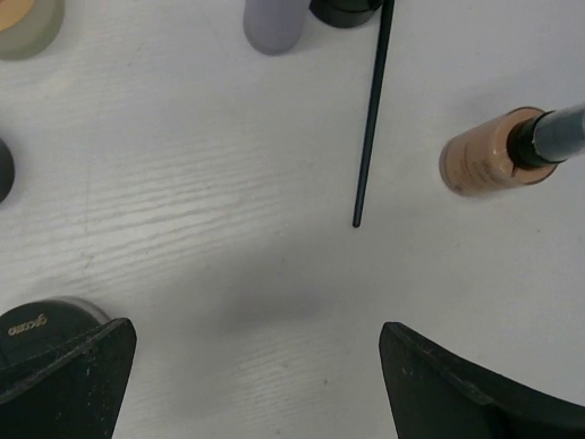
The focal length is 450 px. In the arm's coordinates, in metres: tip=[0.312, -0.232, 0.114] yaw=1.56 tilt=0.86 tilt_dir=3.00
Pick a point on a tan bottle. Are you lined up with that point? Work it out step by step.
Tan bottle: pixel (499, 153)
Spot straight below the gripper: (238, 304)
Error right in the image ≈ 0.115 m
Error up in the image ≈ 0.073 m
Image right, in the arm's axes = (cos(yaw), sin(yaw)) = (cos(1.56), sin(1.56)) = (0.011, 1.000)
Image up, in the arm's axes = (-sin(yaw), cos(yaw)) = (-1.000, 0.011)
Move = error right × image right + error up × image up = 0.115 × (0.011, 1.000) + 0.073 × (-1.000, 0.011) = (-0.072, 0.116) m
Goal = tip + move = (0.312, -0.232) + (-0.072, 0.116) = (0.240, -0.116) m
Distance to move = √((-0.072)² + 0.116²) = 0.137 m
Lined up (within 0.02 m)? 0.137 ≥ 0.02, so no
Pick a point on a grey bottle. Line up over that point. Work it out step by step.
Grey bottle: pixel (276, 23)
Spot straight below the gripper: (238, 304)
Error right in the image ≈ 0.015 m
Error up in the image ≈ 0.135 m
Image right, in the arm's axes = (cos(yaw), sin(yaw)) = (cos(1.56), sin(1.56)) = (0.011, 1.000)
Image up, in the arm's axes = (-sin(yaw), cos(yaw)) = (-1.000, 0.011)
Move = error right × image right + error up × image up = 0.015 × (0.011, 1.000) + 0.135 × (-1.000, 0.011) = (-0.135, 0.016) m
Goal = tip + move = (0.312, -0.232) + (-0.135, 0.016) = (0.177, -0.216) m
Distance to move = √((-0.135)² + 0.016²) = 0.136 m
Lined up to begin with (within 0.02 m)? 0.136 ≥ 0.02, so no
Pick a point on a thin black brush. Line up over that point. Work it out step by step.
Thin black brush: pixel (371, 114)
Spot straight below the gripper: (238, 304)
Error right in the image ≈ 0.072 m
Error up in the image ≈ 0.105 m
Image right, in the arm's axes = (cos(yaw), sin(yaw)) = (cos(1.56), sin(1.56)) = (0.011, 1.000)
Image up, in the arm's axes = (-sin(yaw), cos(yaw)) = (-1.000, 0.011)
Move = error right × image right + error up × image up = 0.072 × (0.011, 1.000) + 0.105 × (-1.000, 0.011) = (-0.104, 0.073) m
Goal = tip + move = (0.312, -0.232) + (-0.104, 0.073) = (0.208, -0.159) m
Distance to move = √((-0.104)² + 0.073²) = 0.127 m
Lined up to begin with (within 0.02 m)? 0.127 ≥ 0.02, so no
